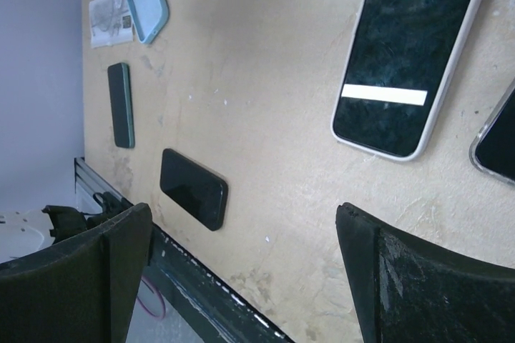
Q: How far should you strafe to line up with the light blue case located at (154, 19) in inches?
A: left: 5.2
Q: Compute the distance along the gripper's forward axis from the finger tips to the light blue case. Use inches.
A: 14.4
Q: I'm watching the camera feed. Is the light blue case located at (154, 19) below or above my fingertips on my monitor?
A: above
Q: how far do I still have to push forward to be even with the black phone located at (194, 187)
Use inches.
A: 6.7
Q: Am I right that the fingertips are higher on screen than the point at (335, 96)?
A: no
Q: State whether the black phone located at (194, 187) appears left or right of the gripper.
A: left
